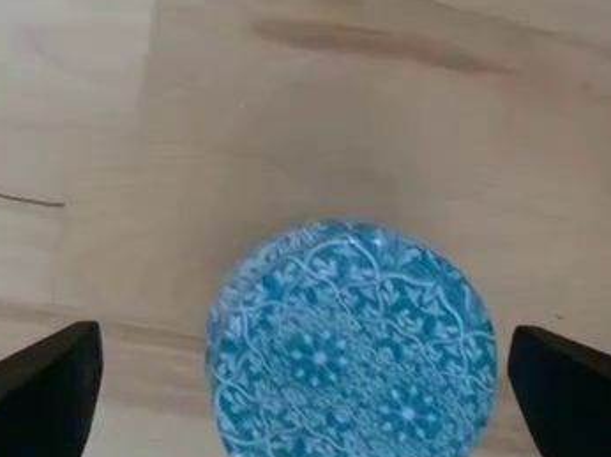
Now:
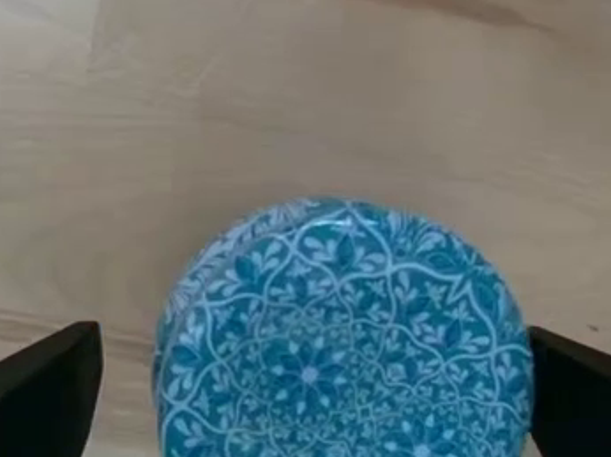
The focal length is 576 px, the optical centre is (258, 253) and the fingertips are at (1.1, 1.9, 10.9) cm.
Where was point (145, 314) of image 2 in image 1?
[187, 311]
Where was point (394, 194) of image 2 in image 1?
[390, 209]
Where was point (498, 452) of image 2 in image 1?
[468, 412]
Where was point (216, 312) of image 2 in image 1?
[250, 315]
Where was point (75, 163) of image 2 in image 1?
[130, 194]
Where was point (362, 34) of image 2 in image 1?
[354, 83]
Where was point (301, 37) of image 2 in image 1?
[304, 88]
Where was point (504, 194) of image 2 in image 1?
[479, 207]
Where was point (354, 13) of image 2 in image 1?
[345, 67]
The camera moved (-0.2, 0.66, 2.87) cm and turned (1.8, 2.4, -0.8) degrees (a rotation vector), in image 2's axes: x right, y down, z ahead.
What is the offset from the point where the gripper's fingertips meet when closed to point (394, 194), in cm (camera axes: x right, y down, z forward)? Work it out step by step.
In image 1: (390, 209)
Lens distortion: small
Without the rotation = (390, 209) rotated by (-1.8, -2.4, 0.8) degrees = (365, 229)
Parallax in y = 229 - 194 = 35 px
Pixels from centre = 229 - 253 = -24 px
Depth = (focal length × move down - pixels from centre × move ahead) / parallax = (576 × 0.66 - (-24) × 2.87) / 35 = (380.16 - (-68.88)) / 35 = 449.04 / 35 = 12.8 cm
Right of the camera = (x - centre x) × depth / focal length = (394 - 258) × 12.8 / 576 = 3.0 cm
Down from the camera = (y - centre y) × depth / focal length = (194 - 253) × 12.8 / 576 = -1.3 cm
From the fingertips = (right, down, depth) - fingertips = (3.0, -1.3, 12.8) - (1.1, 1.9, 10.9) = (1.9, -3.2, 1.9) cm
Is that point where the fingertips would close? no
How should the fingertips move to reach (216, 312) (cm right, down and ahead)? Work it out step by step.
In image 1: (250, 315)
Lens distortion: small
Without the rotation = (250, 315) rotated by (-1.8, -2.4, 0.8) degrees = (225, 333)
Parallax in y = 333 - 312 = 21 px
Pixels from centre = 333 - 253 = 80 px
Depth = (focal length × move down - pixels from centre × move ahead) / parallax = (576 × 0.66 - 80 × 2.87) / 21 = (380.16 - 229.6) / 21 = 150.56 / 21 = 7.2 cm
Right of the camera = (x - centre x) × depth / focal length = (216 - 258) × 7.2 / 576 = -0.5 cm
Down from the camera = (y - centre y) × depth / focal length = (312 - 253) × 7.2 / 576 = 0.7 cm
From the fingertips = (right, down, depth) - fingertips = (-0.5, 0.7, 7.2) - (1.1, 1.9, 10.9) = (-1.6, -1.2, -3.7) cm
Is that point where the fingertips would close? no
